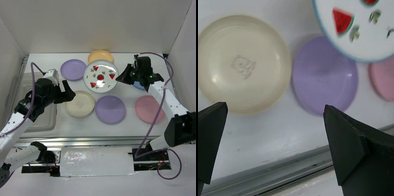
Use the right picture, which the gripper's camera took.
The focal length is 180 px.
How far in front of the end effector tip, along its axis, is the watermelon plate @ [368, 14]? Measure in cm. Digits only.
15.9
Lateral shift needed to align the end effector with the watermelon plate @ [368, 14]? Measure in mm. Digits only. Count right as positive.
+128
